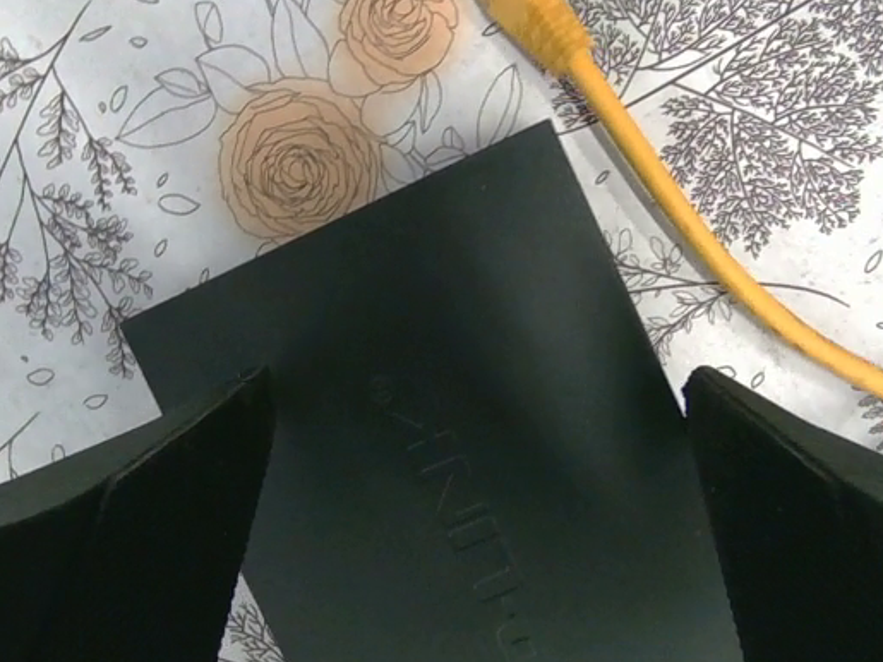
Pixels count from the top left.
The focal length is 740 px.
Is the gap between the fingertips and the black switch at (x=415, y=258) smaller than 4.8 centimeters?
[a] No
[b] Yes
[b]
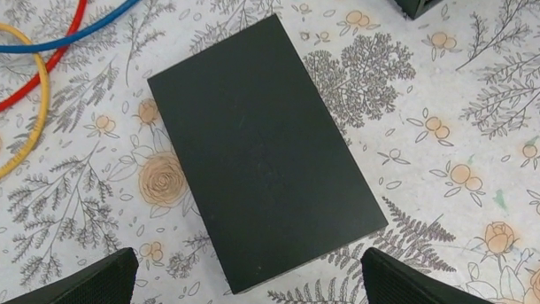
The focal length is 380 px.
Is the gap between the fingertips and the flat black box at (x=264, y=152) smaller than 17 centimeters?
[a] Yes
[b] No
[a]
